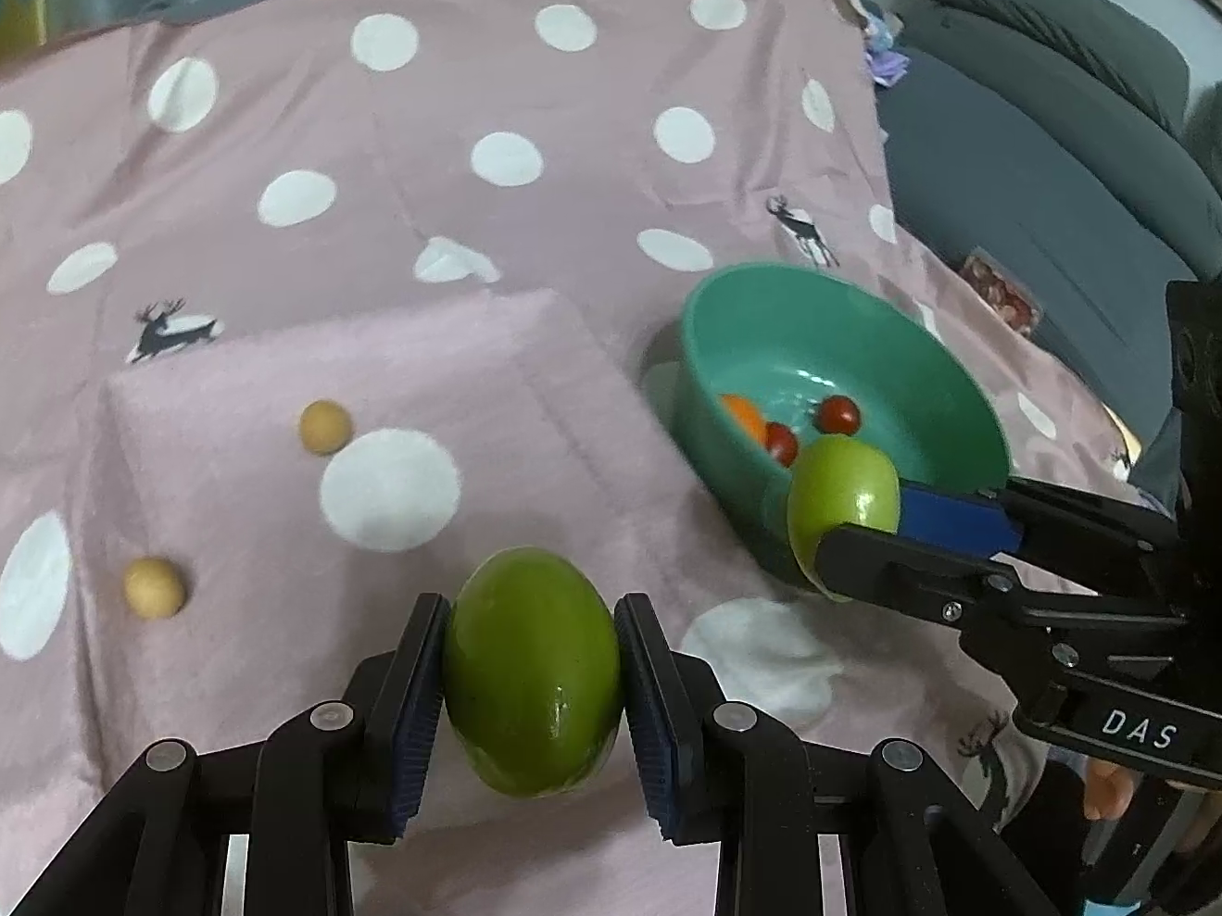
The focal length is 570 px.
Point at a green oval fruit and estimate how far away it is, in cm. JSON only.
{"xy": [532, 667], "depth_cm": 9.1}
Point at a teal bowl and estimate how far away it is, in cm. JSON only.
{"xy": [779, 336], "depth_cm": 34.0}
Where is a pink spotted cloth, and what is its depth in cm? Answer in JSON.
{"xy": [439, 207], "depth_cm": 44.4}
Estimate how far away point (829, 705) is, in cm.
18.6
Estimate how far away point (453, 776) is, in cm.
18.7
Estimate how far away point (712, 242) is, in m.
0.48
